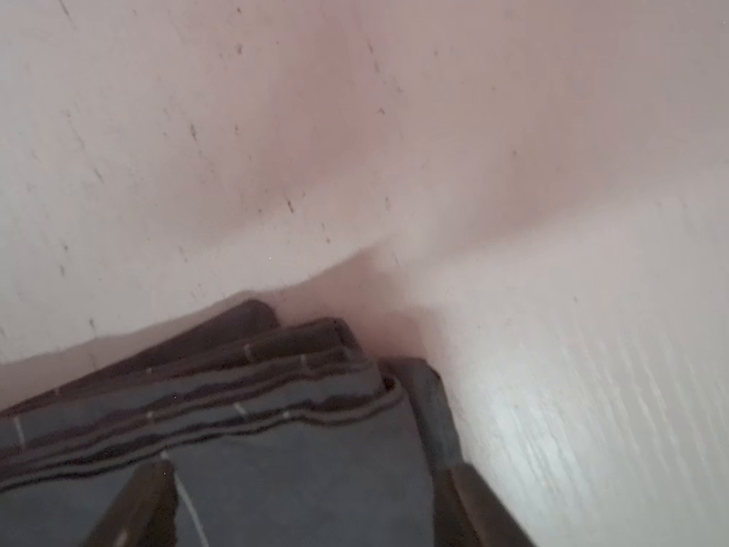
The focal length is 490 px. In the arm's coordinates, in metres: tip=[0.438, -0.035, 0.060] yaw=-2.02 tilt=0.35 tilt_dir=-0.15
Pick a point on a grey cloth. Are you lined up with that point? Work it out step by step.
Grey cloth: pixel (297, 441)
Where the gripper would land: (338, 399)
Gap right in the image ≈ -0.011 m
Gap up in the image ≈ -0.012 m
Image right, in the arm's axes = (cos(yaw), sin(yaw)) = (cos(-2.02), sin(-2.02)) = (-0.434, -0.901)
Image up, in the arm's axes = (-sin(yaw), cos(yaw)) = (0.901, -0.434)
Move = gap right × image right + gap up × image up = -0.011 × (-0.434, -0.901) + (-0.012) × (0.901, -0.434) = (-0.006, 0.015) m
New position = tip + move = (0.438, -0.035) + (-0.006, 0.015) = (0.432, -0.020) m
Distance to move = √((-0.006)² + 0.015²) = 0.016 m
Lined up (within 0.02 m)? 0.016 < 0.02, so yes
